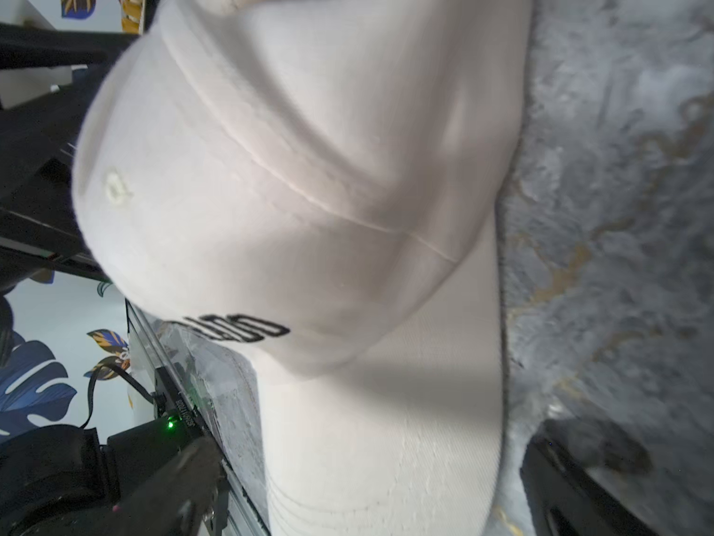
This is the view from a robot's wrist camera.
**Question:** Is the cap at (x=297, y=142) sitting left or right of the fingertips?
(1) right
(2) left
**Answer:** 2

